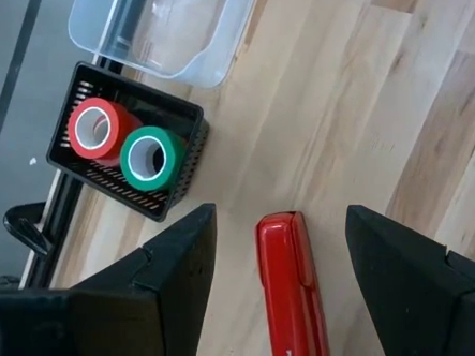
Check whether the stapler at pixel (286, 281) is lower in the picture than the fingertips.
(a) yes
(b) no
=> a
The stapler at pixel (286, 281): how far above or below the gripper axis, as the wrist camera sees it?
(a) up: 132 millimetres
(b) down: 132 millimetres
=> b
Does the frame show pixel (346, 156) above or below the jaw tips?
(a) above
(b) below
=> a
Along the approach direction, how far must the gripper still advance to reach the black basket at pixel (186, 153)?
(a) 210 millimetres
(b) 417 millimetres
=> a
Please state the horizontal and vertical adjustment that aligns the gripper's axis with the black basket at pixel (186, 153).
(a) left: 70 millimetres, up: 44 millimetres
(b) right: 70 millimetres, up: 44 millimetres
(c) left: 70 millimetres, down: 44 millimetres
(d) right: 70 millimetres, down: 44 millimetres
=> c
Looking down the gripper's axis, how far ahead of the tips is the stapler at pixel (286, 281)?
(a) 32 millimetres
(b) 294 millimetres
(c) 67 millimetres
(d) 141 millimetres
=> d
